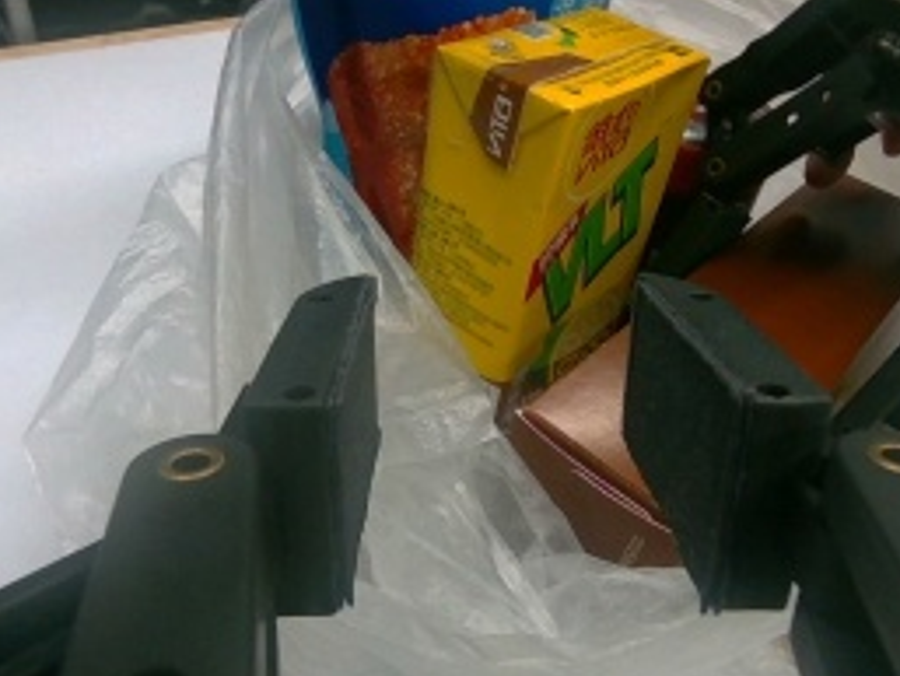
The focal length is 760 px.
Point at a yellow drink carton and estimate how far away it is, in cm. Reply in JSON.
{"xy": [555, 187], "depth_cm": 17.7}
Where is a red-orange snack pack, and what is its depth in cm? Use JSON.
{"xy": [390, 113], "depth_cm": 20.2}
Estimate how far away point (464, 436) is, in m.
0.206
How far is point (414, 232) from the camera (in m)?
0.213
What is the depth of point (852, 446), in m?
0.076
